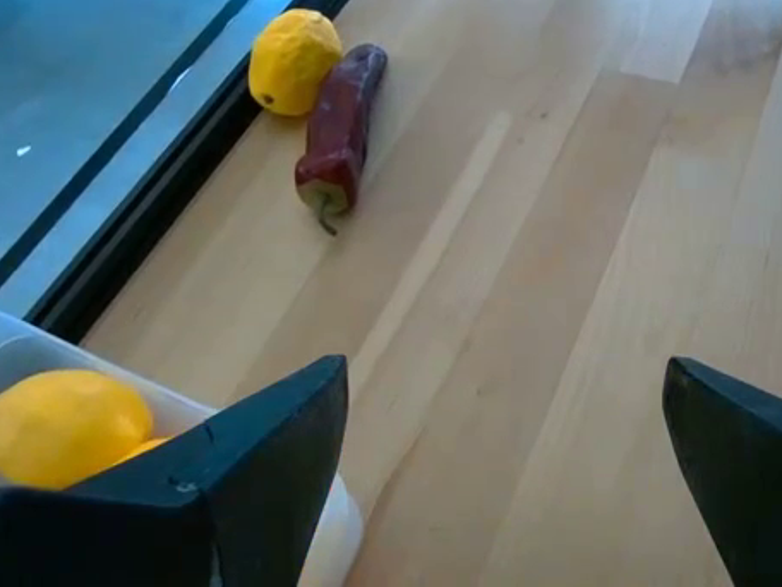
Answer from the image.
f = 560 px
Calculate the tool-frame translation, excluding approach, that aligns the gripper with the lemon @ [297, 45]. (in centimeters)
10.6 left / 7.6 up

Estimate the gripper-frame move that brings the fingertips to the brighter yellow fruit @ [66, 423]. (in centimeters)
16.7 left / 7.1 down / 8.9 forward

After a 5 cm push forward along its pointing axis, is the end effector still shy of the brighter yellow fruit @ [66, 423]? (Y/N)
Y

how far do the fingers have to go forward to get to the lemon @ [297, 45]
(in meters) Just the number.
0.250

